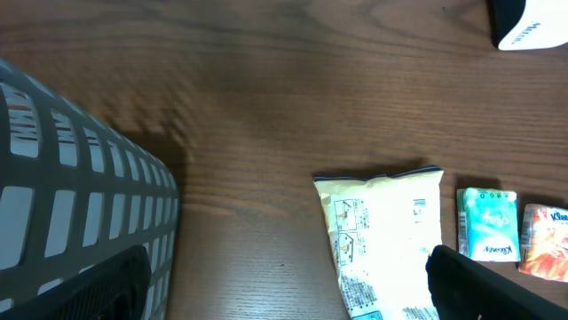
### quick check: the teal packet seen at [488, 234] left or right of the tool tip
right

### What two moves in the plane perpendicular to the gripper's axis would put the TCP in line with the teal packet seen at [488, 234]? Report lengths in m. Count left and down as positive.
[-0.207, 0.123]

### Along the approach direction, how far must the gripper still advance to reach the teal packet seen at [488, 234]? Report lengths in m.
0.158

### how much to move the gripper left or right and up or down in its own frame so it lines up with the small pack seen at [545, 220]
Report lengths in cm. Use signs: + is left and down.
[-26.8, 11.3]

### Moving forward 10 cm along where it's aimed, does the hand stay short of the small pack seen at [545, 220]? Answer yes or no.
yes

